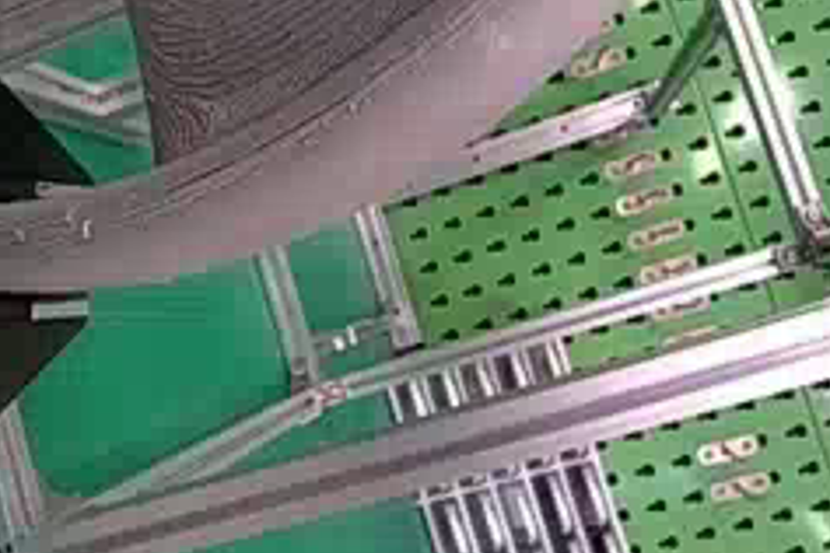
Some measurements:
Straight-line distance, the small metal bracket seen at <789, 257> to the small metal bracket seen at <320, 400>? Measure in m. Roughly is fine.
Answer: 0.38 metres
